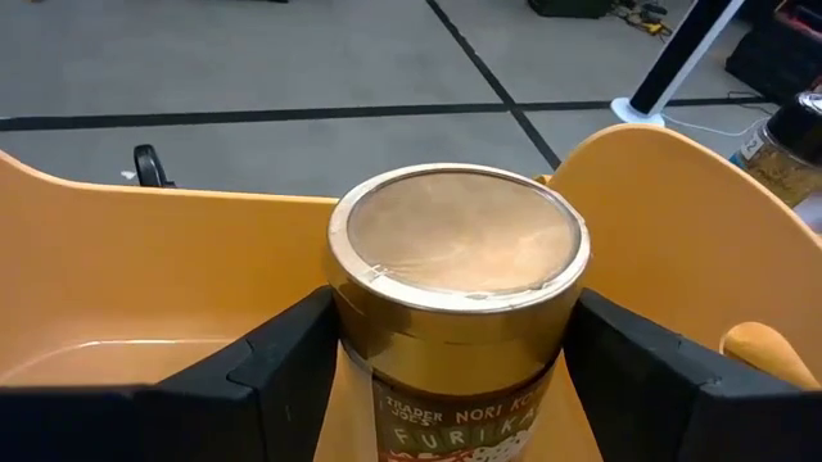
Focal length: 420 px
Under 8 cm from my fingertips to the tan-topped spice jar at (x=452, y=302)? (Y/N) Y
